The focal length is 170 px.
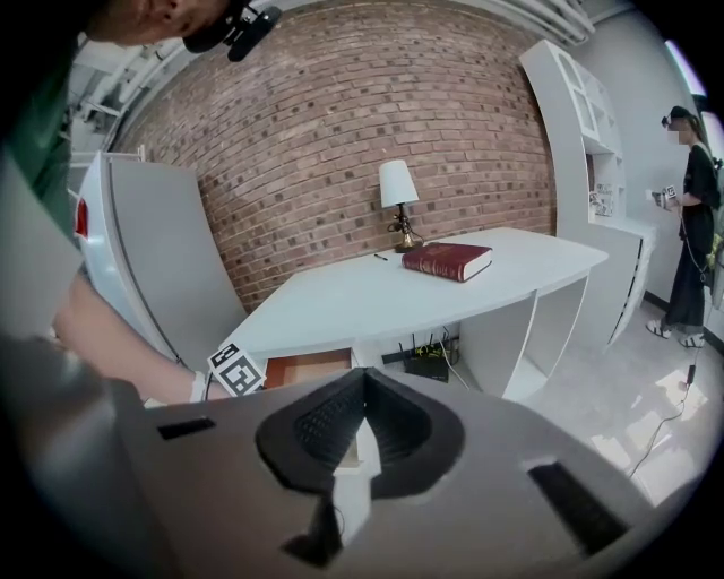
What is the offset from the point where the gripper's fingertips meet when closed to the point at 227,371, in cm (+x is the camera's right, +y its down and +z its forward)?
(-20.2, 8.2, 9.7)

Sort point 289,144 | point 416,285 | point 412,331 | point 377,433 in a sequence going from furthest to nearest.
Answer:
1. point 289,144
2. point 416,285
3. point 412,331
4. point 377,433

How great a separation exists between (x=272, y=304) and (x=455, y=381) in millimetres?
996

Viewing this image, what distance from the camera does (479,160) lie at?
26.66 inches

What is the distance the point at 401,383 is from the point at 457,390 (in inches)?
1.15

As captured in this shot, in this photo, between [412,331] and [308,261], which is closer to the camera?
[412,331]

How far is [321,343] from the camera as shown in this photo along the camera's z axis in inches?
12.34

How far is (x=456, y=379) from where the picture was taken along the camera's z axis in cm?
82.5

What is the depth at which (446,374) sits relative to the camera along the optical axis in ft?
2.715

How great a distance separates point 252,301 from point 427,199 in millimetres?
1152

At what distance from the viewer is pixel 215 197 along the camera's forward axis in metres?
0.711

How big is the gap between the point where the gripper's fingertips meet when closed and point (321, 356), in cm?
46.5

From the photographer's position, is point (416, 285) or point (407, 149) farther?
point (407, 149)

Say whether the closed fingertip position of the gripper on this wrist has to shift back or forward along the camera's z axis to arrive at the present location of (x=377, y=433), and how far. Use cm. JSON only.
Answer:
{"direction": "back", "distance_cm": 1.8}

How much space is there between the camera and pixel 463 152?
0.668 metres

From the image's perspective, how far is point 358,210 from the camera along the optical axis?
30.94 inches

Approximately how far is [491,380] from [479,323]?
277 millimetres

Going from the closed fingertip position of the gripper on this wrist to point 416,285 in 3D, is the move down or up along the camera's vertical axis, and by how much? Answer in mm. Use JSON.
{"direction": "up", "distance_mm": 49}

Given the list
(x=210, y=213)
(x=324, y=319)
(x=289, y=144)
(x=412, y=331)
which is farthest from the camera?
(x=210, y=213)

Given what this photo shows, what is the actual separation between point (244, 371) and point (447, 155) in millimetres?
1089

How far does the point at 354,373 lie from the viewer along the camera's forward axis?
98mm

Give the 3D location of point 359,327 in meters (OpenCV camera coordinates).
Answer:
(-0.009, 0.085, 0.327)

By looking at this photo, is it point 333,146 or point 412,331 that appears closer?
point 412,331

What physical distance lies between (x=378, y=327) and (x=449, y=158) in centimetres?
89.5

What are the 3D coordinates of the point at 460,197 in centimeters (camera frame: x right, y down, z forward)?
(50.2, -45.0, 75.8)

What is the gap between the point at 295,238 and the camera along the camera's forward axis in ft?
2.705

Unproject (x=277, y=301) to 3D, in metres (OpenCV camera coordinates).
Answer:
(-0.309, 0.062, 0.570)
